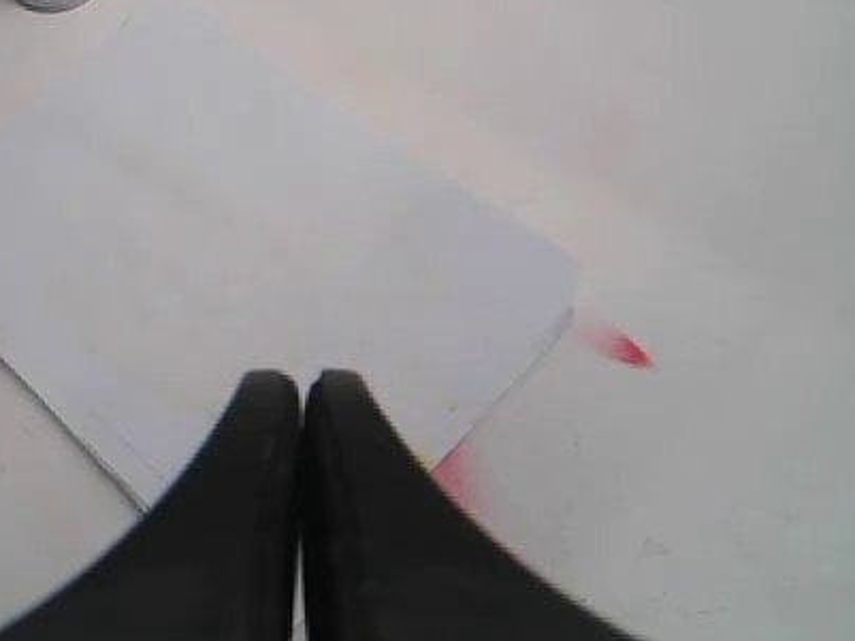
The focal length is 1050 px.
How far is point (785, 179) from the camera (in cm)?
54.9
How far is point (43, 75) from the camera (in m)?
0.642
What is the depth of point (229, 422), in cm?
10.2
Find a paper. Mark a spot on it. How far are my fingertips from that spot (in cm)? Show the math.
Where the fingertips would meet: at (299, 502), depth ≈ 12.0 cm
Paper: at (186, 224), depth ≈ 56.8 cm
Ahead = object depth − fingertip depth = 56.8 − 12.0 = 44.8 cm
Right of the fingertips ≈ -5.5 cm
Down from the fingertips ≈ -2.5 cm
Distance = √(ahead² + right² + down²) = √(44.8² + (-5.5)² + (-2.5)²) = 45.2 cm
